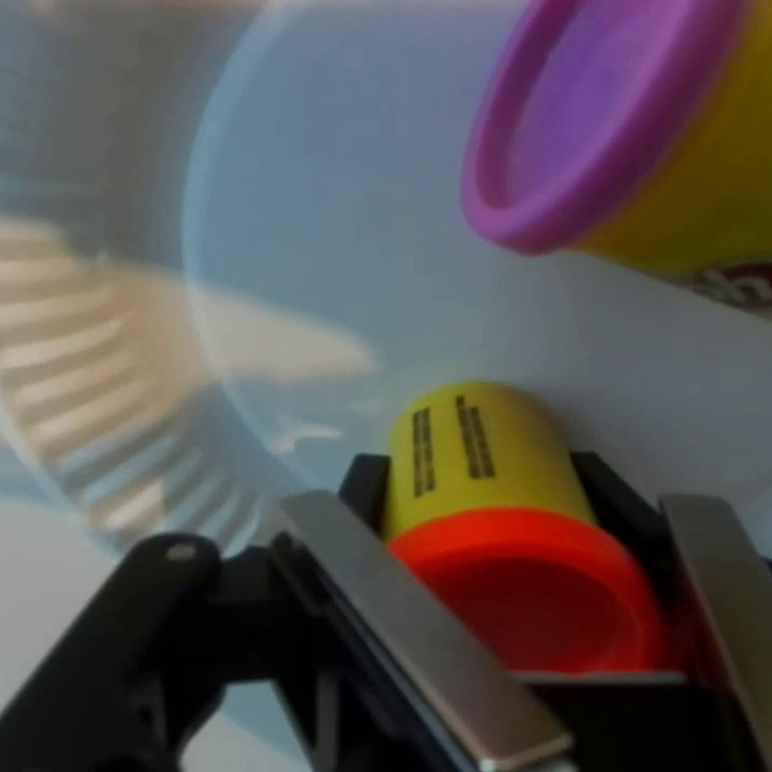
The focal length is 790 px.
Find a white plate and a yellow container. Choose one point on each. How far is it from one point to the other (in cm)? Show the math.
White plate: pixel (221, 277), depth ≈ 15.4 cm
Yellow container: pixel (478, 448), depth ≈ 13.4 cm
Difference across the image ≈ 5.7 cm
Depth difference = 15.4 - 13.4 = 2.0 cm
Total distance = √(difference across the image² + depth difference²) = √(5.7² + 2.0²) = 6.0 cm
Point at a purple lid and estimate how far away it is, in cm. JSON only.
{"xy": [607, 71], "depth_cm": 9.1}
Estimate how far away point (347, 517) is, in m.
0.114
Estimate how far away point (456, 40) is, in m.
0.125
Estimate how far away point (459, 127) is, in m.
0.133
